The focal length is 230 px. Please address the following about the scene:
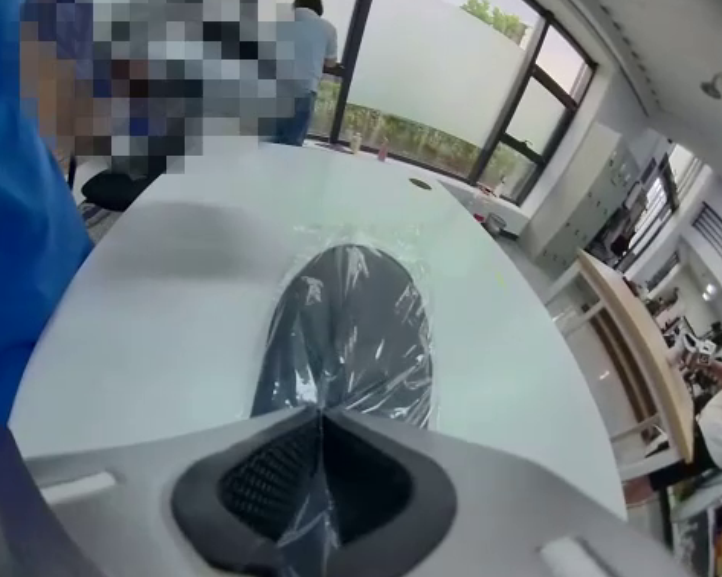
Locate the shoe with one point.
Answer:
(351, 318)

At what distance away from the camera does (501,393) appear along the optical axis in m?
0.197

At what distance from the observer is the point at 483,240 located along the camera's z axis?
1.345 ft

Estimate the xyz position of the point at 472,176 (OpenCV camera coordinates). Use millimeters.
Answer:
(1314, -1282, 2461)

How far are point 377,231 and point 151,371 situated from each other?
0.293m

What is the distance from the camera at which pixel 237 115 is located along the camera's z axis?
0.122 meters

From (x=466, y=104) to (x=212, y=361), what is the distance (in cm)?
281.8

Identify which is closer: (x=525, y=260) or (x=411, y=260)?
(x=411, y=260)

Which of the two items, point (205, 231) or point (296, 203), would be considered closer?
point (205, 231)

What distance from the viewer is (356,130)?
198.3 cm

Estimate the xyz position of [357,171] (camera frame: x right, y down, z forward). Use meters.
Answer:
(-0.001, -0.245, 0.458)

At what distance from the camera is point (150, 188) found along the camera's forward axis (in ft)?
0.747

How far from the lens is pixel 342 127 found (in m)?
1.934

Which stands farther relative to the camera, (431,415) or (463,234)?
(463,234)

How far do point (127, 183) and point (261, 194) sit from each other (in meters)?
1.114

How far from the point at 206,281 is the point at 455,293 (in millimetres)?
268

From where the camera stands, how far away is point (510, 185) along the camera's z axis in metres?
2.640

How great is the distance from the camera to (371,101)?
1792 millimetres
